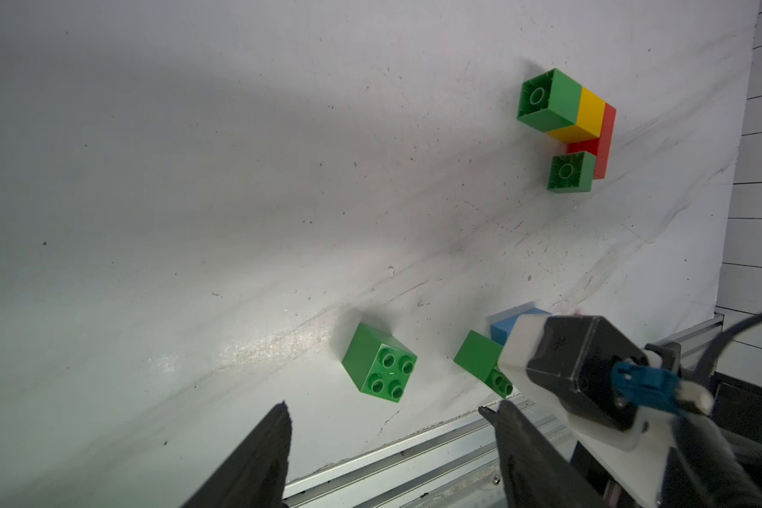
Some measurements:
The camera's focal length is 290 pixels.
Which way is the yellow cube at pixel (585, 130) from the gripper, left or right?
Right.

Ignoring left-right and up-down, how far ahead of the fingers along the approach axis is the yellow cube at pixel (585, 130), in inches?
~8.7in.

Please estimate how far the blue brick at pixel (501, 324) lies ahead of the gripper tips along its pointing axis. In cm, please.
~15.9cm.

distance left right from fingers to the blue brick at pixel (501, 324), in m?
0.116m to the right.

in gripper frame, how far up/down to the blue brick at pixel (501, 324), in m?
0.100m down.

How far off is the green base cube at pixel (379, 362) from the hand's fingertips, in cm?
~9.2cm.

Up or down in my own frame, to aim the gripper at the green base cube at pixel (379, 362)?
Down.

